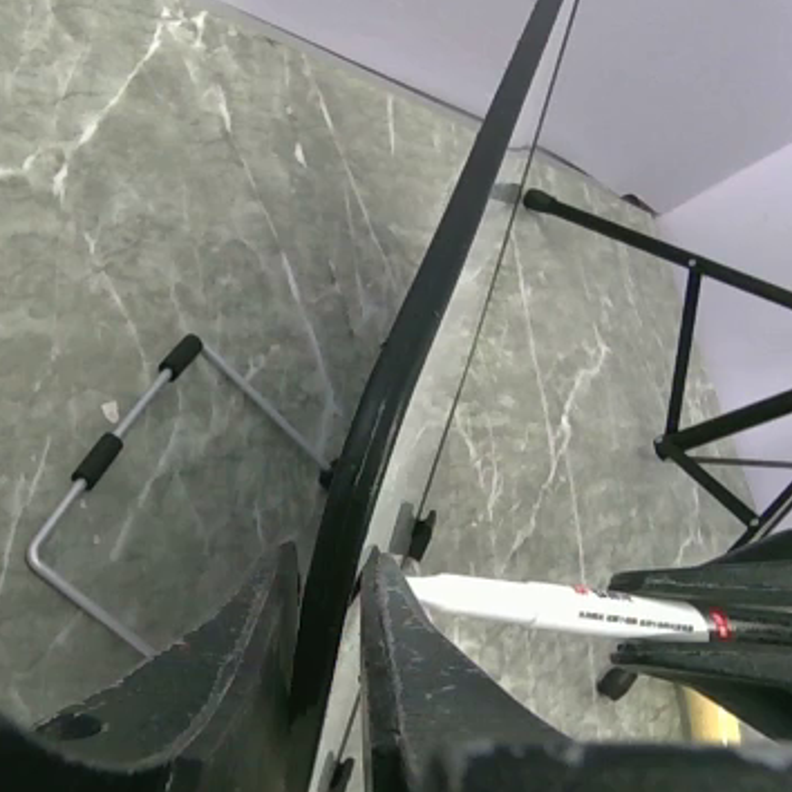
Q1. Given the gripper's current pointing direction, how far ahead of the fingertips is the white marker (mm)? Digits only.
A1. 13

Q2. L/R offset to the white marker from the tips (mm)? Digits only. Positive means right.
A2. +43

